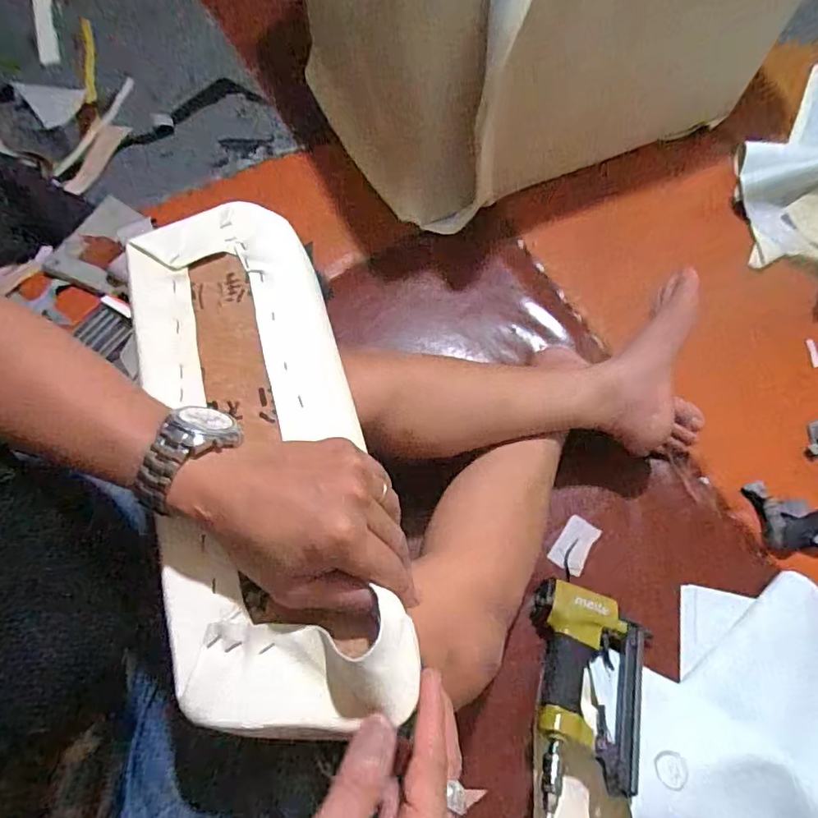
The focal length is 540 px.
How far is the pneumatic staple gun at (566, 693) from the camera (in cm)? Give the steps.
Edges: (587, 589), (587, 817)
Real span ≈ 26.1 cm
Span in the image = 817 - 589 = 228 px
Depth = focal length × real span / span in the image = 540 × 26.1 / 228 = 61.8 cm
